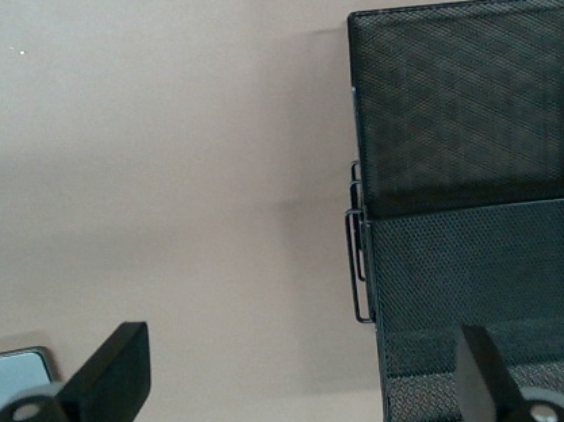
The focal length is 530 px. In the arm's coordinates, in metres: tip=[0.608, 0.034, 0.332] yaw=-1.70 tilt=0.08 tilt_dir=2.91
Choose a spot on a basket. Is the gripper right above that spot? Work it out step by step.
Basket: pixel (536, 200)
Where the gripper would land: (330, 143)
Gap right in the image ~ 0.138 m
Gap up in the image ~ -0.011 m
Image right, in the arm's axes = (cos(yaw), sin(yaw)) = (cos(-1.70), sin(-1.70)) = (-0.129, -0.992)
Image up, in the arm's axes = (-sin(yaw), cos(yaw)) = (0.992, -0.129)
Move = gap right * image right + gap up * image up = 0.138 * (-0.129, -0.992) + (-0.011) * (0.992, -0.129) = (-0.029, -0.135) m
New position = tip + move = (0.608, 0.034) + (-0.029, -0.135) = (0.579, -0.101) m
Distance to move = sqrt((-0.029)**2 + (-0.135)**2) = 0.138 m
Lined up (within 0.02 m)? 0.138 >= 0.02, so no
